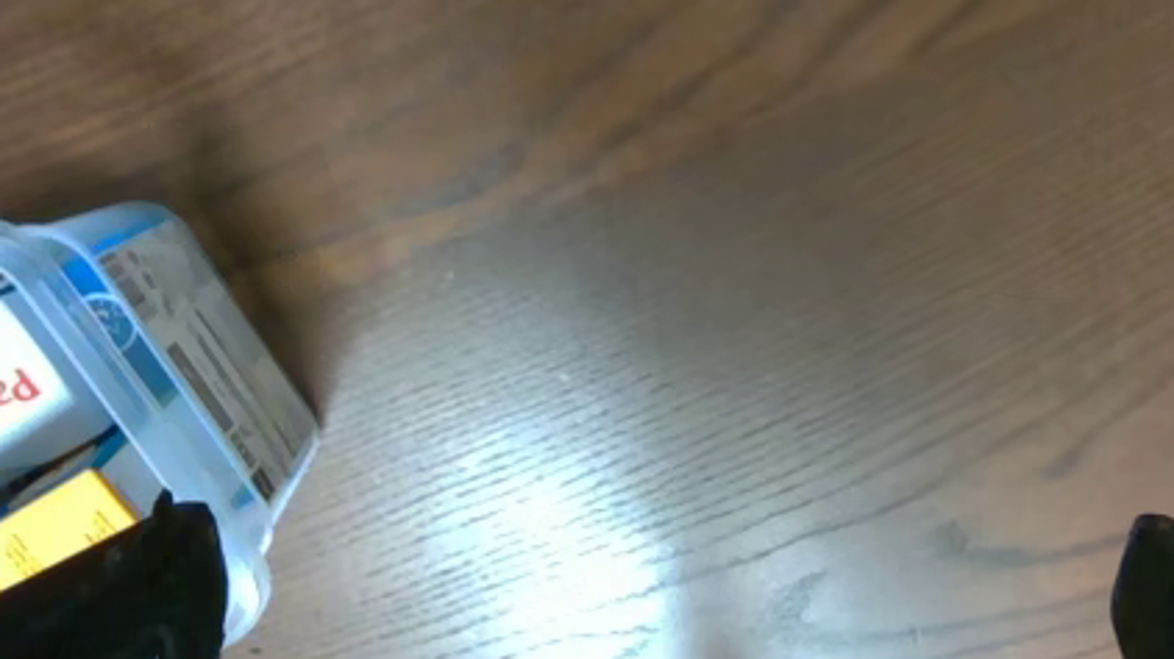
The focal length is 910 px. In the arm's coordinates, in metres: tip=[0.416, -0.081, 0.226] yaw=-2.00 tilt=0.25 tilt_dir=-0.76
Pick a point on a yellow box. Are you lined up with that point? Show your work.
Yellow box: at (79, 515)
Where the gripper would land: (618, 220)
Offset right in the image ≈ -0.151 m
Offset up in the image ≈ -0.068 m
Image right, in the arm's axes = (cos(yaw), sin(yaw)) = (cos(-2.00), sin(-2.00)) = (-0.416, -0.909)
Image up, in the arm's axes = (-sin(yaw), cos(yaw)) = (0.909, -0.416)
Move = offset right × image right + offset up × image up = -0.151 × (-0.416, -0.909) + (-0.068) × (0.909, -0.416) = (0.001, 0.166) m
Goal = tip + move = (0.416, -0.081) + (0.001, 0.166) = (0.417, 0.085) m
Length of the move = √(0.001² + 0.166²) = 0.166 m
Lined up (within 0.02 m)? 0.166 ≥ 0.02, so no
